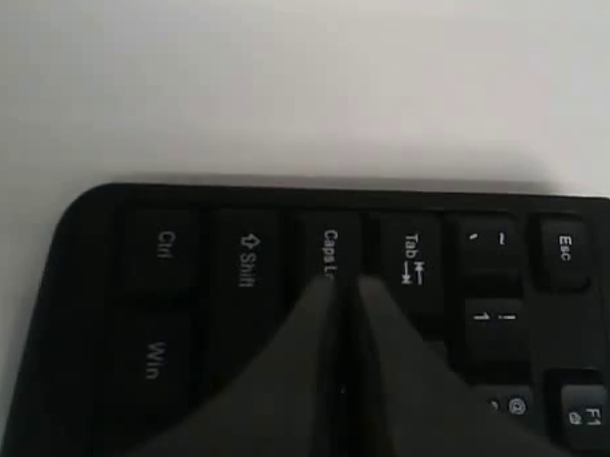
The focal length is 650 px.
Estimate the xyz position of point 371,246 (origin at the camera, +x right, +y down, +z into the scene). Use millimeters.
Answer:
(16, 4, 153)

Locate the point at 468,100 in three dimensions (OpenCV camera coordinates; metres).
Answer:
(0.048, -0.037, 0.187)

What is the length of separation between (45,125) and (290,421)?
13.1 cm

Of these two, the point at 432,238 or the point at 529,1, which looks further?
the point at 529,1

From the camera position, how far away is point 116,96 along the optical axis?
0.177 metres

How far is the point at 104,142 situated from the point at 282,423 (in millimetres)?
123

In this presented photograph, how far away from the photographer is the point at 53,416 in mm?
142

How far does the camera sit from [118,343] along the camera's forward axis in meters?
0.144

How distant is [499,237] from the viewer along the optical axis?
0.155m

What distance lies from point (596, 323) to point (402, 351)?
0.282 feet

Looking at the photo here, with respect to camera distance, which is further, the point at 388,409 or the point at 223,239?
the point at 223,239

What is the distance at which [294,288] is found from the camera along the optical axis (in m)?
0.149

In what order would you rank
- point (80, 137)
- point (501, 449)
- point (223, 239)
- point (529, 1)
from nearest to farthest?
point (501, 449) → point (223, 239) → point (80, 137) → point (529, 1)

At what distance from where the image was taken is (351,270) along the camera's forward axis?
0.150 m

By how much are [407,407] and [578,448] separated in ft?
0.292

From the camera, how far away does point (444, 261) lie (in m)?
0.153

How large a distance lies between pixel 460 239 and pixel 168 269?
67 millimetres

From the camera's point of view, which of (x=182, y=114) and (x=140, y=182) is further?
(x=182, y=114)

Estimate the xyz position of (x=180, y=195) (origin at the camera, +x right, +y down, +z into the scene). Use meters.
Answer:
(-0.029, -0.008, 0.156)

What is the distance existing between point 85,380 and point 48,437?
13 mm

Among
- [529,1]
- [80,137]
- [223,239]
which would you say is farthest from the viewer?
[529,1]

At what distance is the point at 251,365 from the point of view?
0.280 feet

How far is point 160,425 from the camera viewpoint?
0.459 feet
